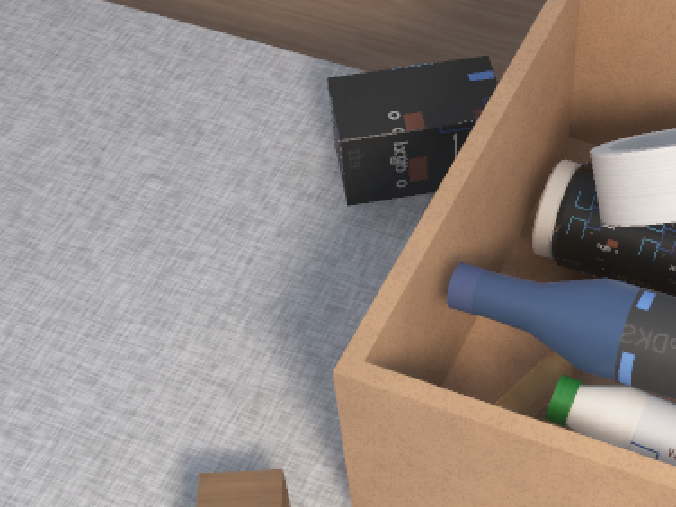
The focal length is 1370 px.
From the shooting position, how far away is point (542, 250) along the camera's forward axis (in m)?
0.994

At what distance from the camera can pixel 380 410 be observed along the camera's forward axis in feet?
2.569

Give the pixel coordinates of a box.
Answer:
(405,124)

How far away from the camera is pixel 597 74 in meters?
1.048

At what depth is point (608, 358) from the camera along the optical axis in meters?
0.802

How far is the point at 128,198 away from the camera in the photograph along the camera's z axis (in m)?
1.107

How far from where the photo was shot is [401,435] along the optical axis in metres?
0.794

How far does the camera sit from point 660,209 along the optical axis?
85.8cm

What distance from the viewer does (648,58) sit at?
39.90 inches

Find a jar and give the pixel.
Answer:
(644,252)
